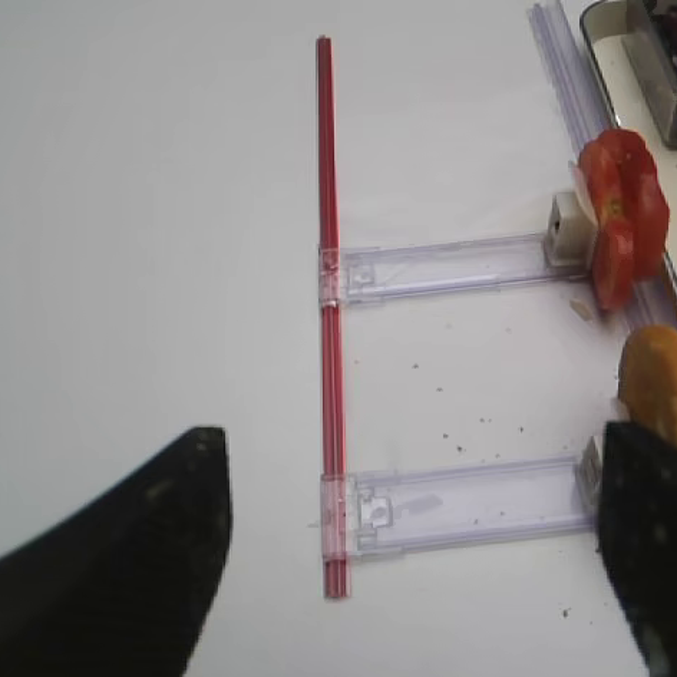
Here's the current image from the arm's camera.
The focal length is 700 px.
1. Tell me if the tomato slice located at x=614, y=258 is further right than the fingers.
yes
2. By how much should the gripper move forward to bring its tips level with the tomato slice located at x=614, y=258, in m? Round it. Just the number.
0.22
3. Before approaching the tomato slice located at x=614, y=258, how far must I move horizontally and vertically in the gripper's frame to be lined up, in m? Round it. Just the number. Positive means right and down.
0.10, 0.03
